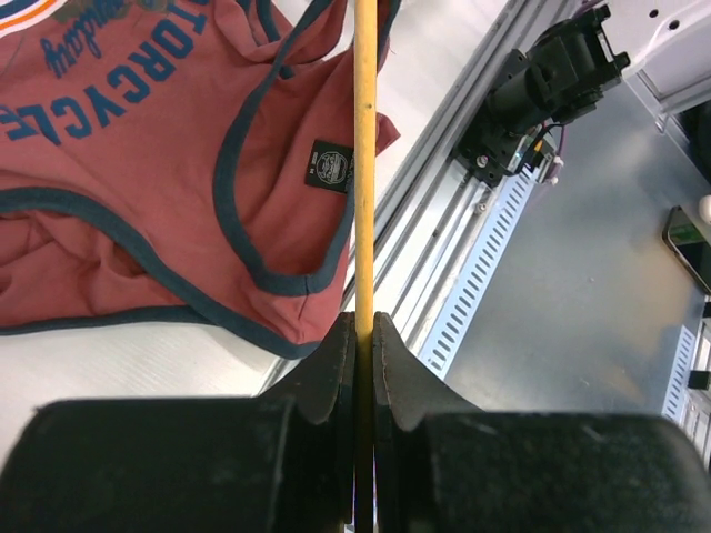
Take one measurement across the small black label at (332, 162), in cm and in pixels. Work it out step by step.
True size ≈ 3.8 cm
Opposite edges: (326, 189), (336, 145)
Size in pixels = sqrt((336 - 326)^2 + (189 - 145)^2) = 45 px
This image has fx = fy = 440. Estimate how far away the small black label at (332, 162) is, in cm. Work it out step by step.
Depth = focal length * true size / size in pixels = 440 * 3.8 / 45 = 37.2 cm
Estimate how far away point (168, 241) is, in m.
0.33
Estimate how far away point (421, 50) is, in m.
0.50
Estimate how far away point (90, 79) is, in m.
0.30
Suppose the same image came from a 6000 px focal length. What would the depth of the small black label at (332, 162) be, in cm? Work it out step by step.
Depth = focal length * true size / size in pixels = 6000 * 3.8 / 45 = 506.7 cm
